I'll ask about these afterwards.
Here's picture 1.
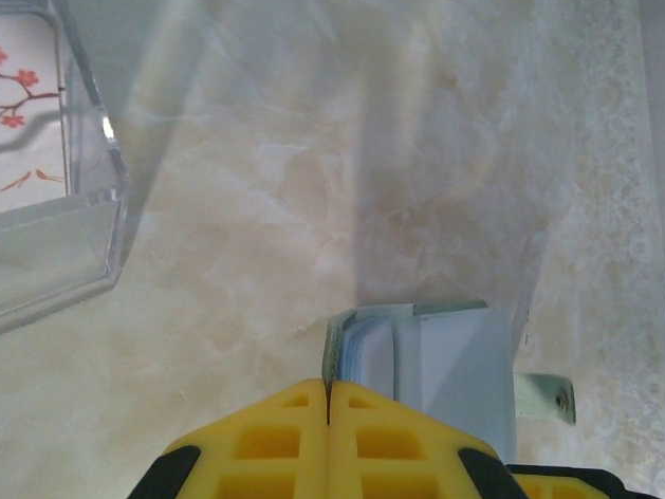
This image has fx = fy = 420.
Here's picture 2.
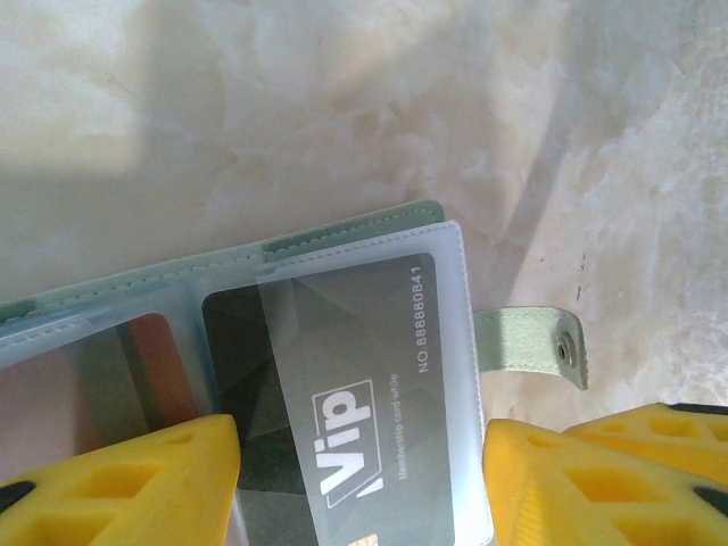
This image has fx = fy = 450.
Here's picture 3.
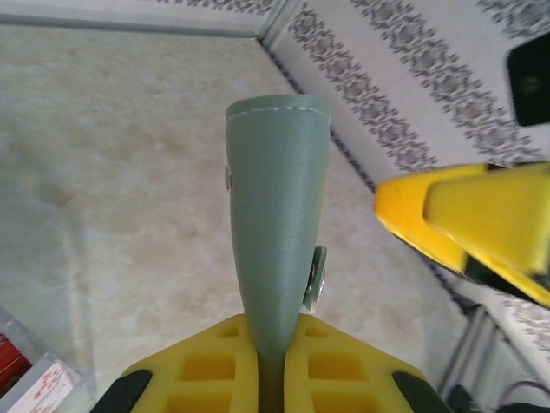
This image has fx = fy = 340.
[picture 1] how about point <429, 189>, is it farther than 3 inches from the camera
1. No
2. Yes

2. Yes

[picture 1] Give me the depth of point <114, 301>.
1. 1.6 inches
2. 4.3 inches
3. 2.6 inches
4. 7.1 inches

2. 4.3 inches

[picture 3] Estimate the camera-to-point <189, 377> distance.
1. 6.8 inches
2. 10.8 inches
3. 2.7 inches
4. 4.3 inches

3. 2.7 inches

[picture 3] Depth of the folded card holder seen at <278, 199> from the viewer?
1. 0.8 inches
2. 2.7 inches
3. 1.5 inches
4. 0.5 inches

2. 2.7 inches

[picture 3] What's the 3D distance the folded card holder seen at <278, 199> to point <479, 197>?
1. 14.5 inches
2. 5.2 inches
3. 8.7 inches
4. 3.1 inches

4. 3.1 inches

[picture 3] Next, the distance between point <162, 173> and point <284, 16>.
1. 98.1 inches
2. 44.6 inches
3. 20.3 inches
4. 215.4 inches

3. 20.3 inches

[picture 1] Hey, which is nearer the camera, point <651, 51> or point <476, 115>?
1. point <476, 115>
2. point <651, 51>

1. point <476, 115>

